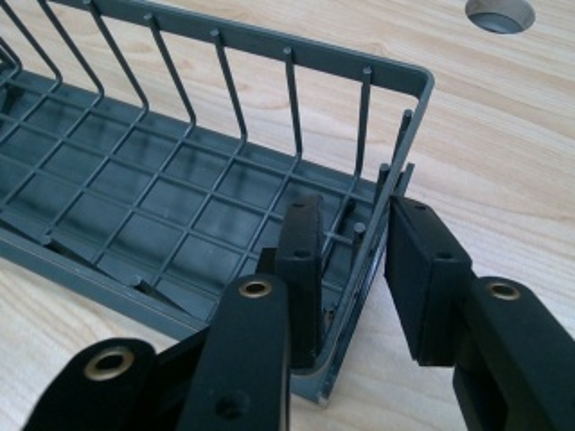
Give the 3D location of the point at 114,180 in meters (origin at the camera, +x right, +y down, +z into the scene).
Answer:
(-0.097, -0.020, 0.229)

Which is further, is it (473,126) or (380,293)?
(473,126)

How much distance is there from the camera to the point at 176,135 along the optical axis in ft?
0.78

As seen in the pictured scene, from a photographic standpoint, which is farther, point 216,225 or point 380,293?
point 216,225

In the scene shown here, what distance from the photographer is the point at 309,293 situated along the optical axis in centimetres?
7.8

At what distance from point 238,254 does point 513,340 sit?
153 millimetres

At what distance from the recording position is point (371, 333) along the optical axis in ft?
0.58

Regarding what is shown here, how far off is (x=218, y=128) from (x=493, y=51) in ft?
0.63

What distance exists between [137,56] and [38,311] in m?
0.18

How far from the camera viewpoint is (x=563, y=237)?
0.614ft

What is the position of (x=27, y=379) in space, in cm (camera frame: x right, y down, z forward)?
(-11.6, 7.4, 18.6)

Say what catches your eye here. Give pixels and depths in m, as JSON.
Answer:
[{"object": "basket", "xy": [239, 42], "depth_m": 0.163}]

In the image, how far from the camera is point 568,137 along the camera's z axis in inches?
8.46

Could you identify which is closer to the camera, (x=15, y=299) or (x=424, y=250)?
(x=424, y=250)

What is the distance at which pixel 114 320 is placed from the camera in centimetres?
19.4

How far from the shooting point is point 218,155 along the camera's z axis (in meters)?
0.23

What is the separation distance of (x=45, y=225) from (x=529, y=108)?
0.946ft

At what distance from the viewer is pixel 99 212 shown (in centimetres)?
22.1
